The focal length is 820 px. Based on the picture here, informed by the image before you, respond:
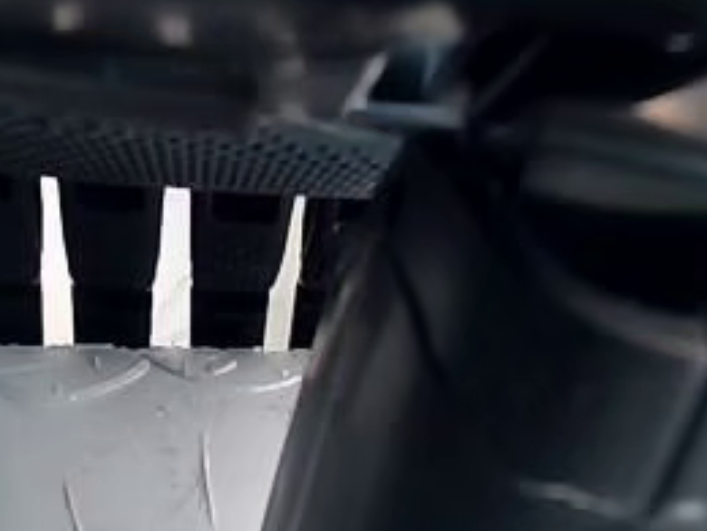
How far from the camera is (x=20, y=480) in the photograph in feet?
0.298

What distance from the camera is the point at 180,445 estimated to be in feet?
0.318

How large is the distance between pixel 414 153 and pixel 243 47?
0.012 m

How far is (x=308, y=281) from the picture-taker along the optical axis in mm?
117

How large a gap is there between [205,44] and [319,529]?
0.033m

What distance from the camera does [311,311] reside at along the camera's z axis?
12.1cm

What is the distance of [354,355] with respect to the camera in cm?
5.4

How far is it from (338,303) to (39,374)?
0.187 ft

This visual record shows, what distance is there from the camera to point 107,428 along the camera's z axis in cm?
9.7

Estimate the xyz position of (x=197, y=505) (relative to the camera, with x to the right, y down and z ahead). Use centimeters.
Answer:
(-1.9, 2.8, 9.3)

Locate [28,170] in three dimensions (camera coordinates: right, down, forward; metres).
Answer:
(-0.036, -0.010, 0.090)

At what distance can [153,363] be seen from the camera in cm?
10.3

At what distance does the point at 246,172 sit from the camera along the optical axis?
8.5cm

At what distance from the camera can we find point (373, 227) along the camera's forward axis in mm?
57

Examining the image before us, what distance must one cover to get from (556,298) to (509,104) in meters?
0.013

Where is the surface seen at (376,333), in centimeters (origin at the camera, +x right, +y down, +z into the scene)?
(0.1, 0.4, 5.3)
